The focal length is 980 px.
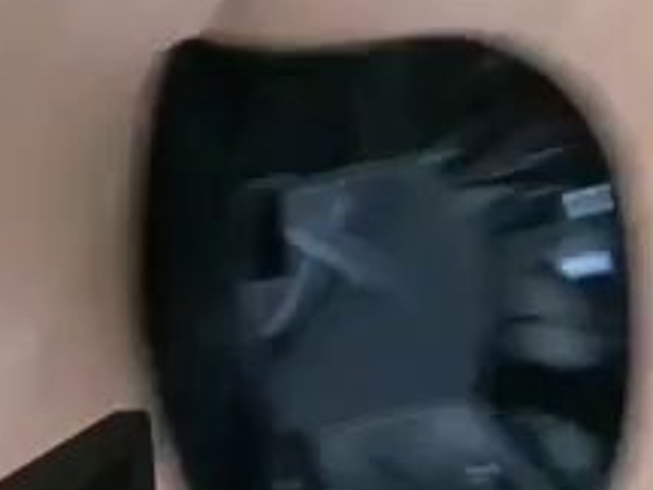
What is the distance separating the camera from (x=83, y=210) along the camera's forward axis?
0.507ft

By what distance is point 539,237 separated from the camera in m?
0.156

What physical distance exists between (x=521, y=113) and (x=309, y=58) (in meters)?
0.034

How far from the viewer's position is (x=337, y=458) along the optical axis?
150 mm

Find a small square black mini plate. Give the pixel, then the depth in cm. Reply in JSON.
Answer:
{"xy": [382, 297], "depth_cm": 14.8}

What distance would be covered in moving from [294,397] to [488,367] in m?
0.034

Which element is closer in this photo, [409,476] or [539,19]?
[409,476]

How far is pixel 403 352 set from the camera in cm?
15.1

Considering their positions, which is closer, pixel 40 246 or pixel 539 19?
pixel 40 246

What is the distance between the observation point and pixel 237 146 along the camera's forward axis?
0.449 feet

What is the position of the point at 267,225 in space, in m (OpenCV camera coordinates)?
(-0.008, -0.003, 0.139)

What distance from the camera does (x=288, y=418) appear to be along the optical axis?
0.145 metres

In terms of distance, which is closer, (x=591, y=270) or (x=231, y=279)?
(x=231, y=279)

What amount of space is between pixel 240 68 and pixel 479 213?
1.70 inches

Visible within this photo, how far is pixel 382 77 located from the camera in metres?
0.143

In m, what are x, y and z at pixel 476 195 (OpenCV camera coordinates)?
(0.023, -0.008, 0.151)

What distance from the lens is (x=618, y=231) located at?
159mm

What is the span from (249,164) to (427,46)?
32 millimetres
